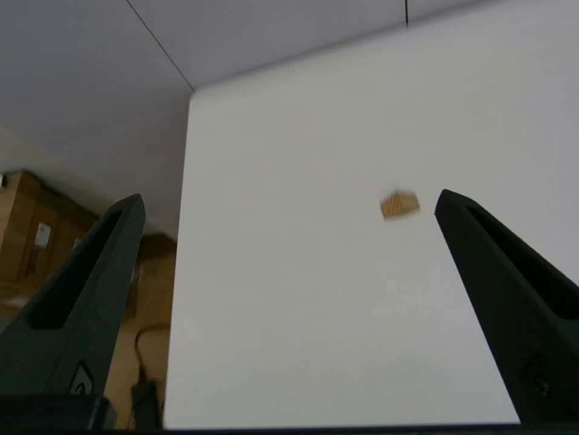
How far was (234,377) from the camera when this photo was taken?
498 millimetres

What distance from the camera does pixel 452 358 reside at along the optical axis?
0.44 meters

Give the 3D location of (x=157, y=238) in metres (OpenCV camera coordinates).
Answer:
(-0.529, 0.086, 1.523)

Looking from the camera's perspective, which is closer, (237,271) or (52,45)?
(237,271)

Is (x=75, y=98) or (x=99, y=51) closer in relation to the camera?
(x=99, y=51)

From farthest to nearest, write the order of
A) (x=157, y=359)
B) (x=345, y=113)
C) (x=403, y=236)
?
1. (x=157, y=359)
2. (x=345, y=113)
3. (x=403, y=236)

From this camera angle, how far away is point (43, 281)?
102.9 cm

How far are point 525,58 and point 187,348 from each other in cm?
61.9

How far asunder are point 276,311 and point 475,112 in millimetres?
383

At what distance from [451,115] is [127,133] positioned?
2.165 feet

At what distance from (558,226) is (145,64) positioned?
2.196 ft

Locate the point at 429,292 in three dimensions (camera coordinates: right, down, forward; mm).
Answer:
(166, 89, 473)

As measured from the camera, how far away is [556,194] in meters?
0.48

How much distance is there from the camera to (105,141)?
870 mm

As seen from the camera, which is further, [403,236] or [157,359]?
[157,359]

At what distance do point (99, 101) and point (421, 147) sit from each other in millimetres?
613

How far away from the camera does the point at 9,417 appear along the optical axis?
0.06m

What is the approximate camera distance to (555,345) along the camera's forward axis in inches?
3.02

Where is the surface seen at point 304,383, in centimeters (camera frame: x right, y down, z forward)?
(1.7, 20.2, 47.1)

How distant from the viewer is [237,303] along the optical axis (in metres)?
0.54

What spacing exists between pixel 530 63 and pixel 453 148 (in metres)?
0.16

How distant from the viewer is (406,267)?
0.49 m

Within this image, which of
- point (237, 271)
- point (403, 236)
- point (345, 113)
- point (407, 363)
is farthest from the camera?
point (345, 113)
